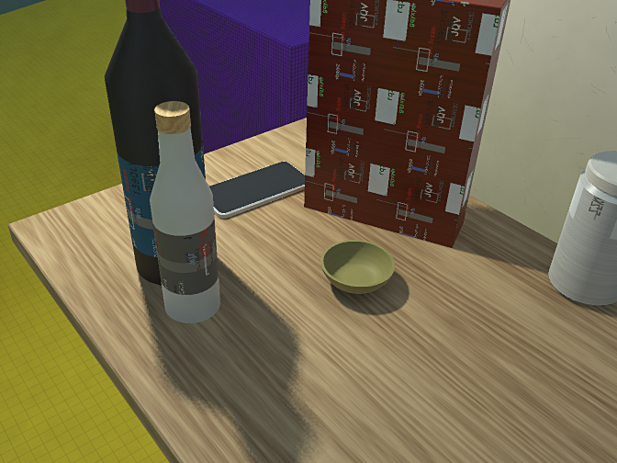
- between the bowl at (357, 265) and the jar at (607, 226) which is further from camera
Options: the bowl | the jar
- the bowl
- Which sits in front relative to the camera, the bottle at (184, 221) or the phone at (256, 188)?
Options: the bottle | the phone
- the bottle
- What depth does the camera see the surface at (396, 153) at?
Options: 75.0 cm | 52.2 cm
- 75.0 cm
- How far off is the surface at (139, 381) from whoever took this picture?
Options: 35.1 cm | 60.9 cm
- 60.9 cm
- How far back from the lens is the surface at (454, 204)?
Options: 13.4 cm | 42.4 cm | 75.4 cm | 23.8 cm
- 75.4 cm
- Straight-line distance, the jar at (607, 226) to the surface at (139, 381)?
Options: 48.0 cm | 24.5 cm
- 48.0 cm
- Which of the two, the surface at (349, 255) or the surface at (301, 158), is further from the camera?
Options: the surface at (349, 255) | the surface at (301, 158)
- the surface at (301, 158)
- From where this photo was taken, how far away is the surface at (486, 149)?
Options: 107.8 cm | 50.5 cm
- 107.8 cm
